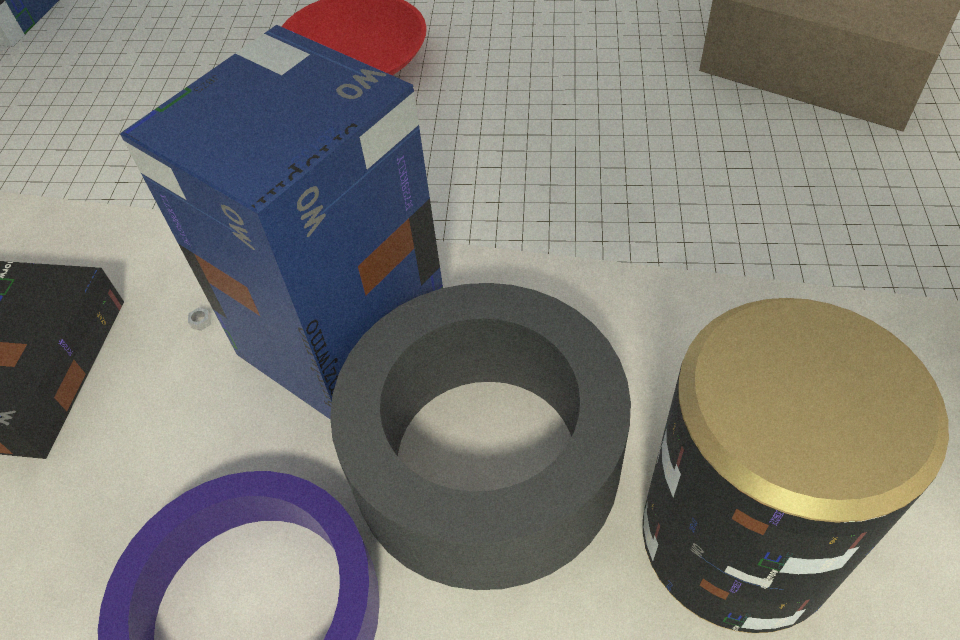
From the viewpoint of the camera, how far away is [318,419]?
36.0cm

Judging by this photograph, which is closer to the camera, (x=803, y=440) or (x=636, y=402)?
(x=803, y=440)

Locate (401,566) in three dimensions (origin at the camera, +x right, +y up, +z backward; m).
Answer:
(-0.031, -0.097, -0.317)

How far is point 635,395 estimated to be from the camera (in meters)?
0.358

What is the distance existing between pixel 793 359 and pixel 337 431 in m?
0.162

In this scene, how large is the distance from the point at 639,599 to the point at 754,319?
12.4 cm

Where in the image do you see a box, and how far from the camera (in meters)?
(294, 202), 0.260 meters

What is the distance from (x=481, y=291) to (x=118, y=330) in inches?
7.46

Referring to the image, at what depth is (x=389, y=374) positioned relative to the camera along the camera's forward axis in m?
0.316

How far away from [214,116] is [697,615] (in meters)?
0.248

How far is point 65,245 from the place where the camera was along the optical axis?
43.4 cm

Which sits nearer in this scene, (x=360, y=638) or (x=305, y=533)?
(x=360, y=638)

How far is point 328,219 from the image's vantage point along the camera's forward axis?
27.9cm

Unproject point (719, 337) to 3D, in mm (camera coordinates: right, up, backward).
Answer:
(72, -5, -241)

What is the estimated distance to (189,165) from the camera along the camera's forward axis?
26.2cm

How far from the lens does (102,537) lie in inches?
13.06

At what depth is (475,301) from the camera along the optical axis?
0.333 metres

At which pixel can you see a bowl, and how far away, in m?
[364,30], 0.532 m

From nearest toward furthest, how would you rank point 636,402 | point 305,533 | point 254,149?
1. point 254,149
2. point 305,533
3. point 636,402
